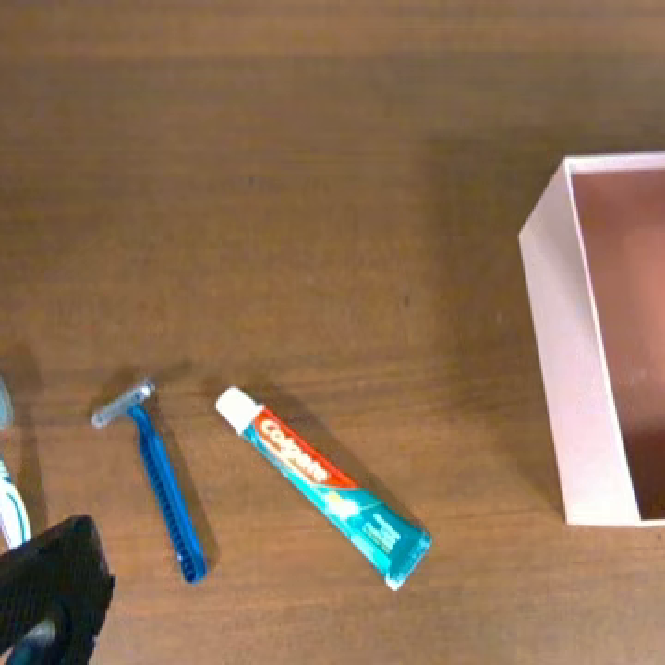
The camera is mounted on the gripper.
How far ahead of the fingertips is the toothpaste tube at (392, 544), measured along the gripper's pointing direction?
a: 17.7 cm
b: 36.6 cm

a: 17.7 cm

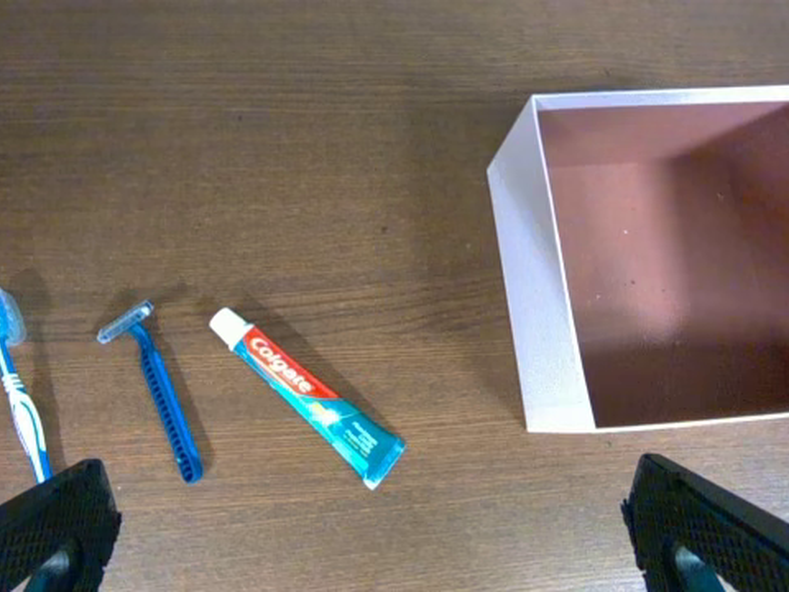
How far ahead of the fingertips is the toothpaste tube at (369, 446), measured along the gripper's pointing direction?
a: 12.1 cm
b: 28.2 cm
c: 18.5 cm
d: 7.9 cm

c: 18.5 cm

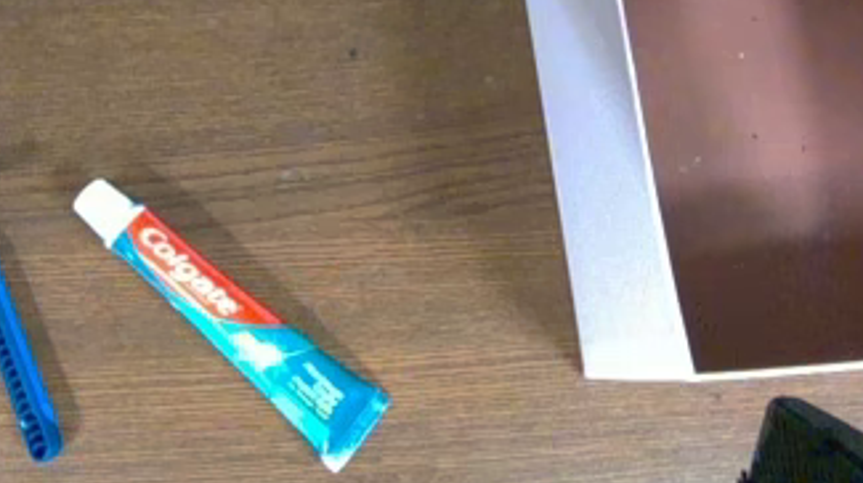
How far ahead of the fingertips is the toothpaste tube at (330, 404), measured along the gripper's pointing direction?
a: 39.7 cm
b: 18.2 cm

b: 18.2 cm

